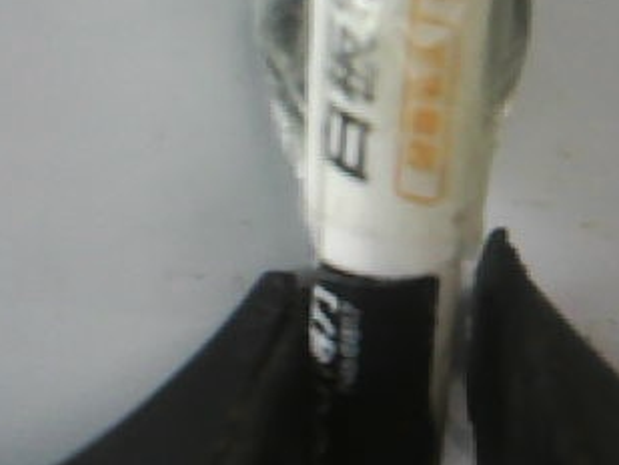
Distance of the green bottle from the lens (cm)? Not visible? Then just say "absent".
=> absent
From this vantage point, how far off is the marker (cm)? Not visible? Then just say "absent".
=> 9.7 cm.
